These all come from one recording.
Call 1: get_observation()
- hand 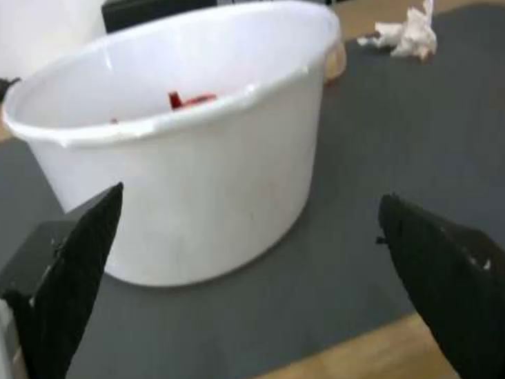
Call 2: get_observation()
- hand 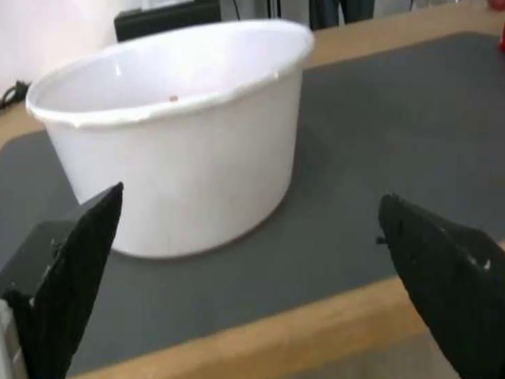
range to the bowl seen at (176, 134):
185 millimeters
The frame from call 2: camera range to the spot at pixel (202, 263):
229 millimeters
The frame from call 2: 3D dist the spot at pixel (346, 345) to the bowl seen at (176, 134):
131 millimeters
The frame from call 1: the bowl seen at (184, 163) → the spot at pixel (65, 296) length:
79 millimeters
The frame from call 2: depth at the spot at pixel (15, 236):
271 millimeters
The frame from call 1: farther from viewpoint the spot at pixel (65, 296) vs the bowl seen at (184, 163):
the bowl seen at (184, 163)
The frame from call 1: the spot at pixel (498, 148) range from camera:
270 millimeters
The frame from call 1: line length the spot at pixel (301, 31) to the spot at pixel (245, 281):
153 millimeters
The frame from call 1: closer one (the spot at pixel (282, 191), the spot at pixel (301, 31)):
the spot at pixel (282, 191)
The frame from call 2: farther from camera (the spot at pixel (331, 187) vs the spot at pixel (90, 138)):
the spot at pixel (331, 187)
